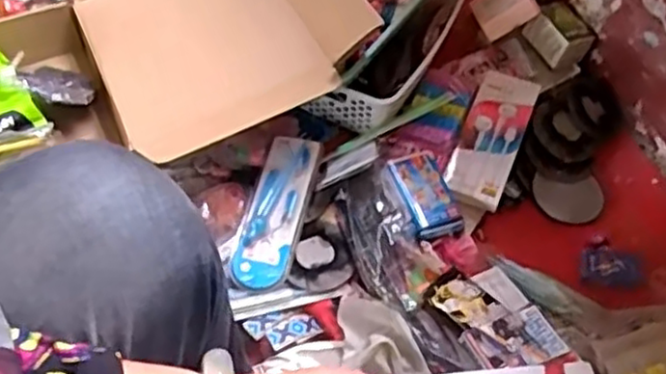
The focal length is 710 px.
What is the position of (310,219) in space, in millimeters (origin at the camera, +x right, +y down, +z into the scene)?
(-28, 39, 860)

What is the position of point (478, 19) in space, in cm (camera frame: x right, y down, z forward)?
(21.0, -24.2, 102.0)

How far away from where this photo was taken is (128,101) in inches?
39.83

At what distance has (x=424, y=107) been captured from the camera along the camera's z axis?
93.4 centimetres

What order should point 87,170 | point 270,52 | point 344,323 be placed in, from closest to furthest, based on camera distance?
point 87,170 < point 344,323 < point 270,52

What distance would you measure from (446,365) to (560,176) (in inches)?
13.28

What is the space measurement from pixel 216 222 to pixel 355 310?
0.701 feet

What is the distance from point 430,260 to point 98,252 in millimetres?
538

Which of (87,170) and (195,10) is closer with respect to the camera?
(87,170)

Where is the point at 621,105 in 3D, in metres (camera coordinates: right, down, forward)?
(0.403, -0.114, 0.988)

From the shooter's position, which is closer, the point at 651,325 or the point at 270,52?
the point at 651,325

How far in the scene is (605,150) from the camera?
951 millimetres

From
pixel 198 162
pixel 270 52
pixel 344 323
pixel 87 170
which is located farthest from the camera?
pixel 270 52

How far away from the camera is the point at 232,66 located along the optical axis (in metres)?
1.00

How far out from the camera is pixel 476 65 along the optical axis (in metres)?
1.01

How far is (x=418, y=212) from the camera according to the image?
2.742 feet

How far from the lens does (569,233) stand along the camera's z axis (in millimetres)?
898

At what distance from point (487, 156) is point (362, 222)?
0.637 feet

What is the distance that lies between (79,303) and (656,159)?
2.738ft

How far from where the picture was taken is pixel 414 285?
33.03 inches

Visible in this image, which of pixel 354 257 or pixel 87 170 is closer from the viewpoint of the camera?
pixel 87 170

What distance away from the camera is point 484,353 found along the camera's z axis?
0.74m

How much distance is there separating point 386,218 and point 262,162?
0.599ft
